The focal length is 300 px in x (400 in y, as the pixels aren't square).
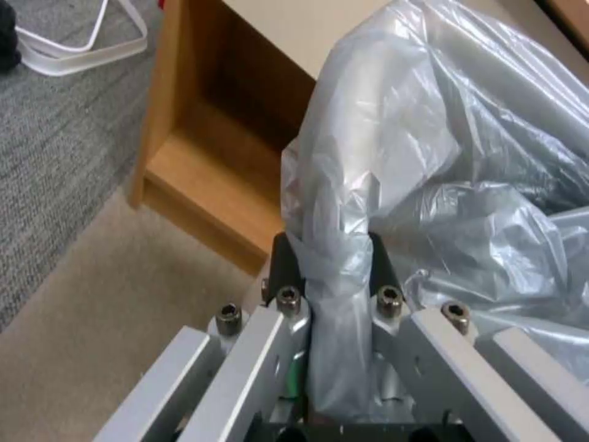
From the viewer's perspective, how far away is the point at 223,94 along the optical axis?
582mm

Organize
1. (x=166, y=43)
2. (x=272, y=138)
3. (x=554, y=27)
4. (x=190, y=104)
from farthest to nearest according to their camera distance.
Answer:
1. (x=272, y=138)
2. (x=190, y=104)
3. (x=166, y=43)
4. (x=554, y=27)

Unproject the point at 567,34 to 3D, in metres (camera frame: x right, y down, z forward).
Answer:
(0.228, -0.118, 0.250)

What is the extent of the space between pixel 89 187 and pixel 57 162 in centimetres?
4.7

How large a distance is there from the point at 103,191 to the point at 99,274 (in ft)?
0.33

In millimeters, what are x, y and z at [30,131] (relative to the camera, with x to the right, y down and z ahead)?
(-369, -95, 413)

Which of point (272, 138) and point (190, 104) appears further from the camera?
point (272, 138)

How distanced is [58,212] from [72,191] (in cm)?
3.1

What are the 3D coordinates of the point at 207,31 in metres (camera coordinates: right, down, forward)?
(-0.125, -0.202, 0.421)

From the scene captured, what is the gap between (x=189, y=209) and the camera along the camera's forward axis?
0.42 m

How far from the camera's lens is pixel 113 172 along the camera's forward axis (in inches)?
17.67

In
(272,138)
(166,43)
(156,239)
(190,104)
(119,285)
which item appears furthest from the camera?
(272,138)

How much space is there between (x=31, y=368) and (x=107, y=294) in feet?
0.29

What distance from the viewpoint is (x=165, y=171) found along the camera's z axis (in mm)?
418

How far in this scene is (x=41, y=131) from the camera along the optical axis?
0.42m

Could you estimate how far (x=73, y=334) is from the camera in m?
0.33

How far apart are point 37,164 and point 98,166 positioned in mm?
69

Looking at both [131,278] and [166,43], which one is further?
[131,278]

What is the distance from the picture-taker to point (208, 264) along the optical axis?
0.46 meters

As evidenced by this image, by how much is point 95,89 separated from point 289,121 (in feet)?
1.19

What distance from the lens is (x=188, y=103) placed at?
0.49 metres

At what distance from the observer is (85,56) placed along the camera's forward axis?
1.656 ft

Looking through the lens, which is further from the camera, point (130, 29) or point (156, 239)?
point (130, 29)
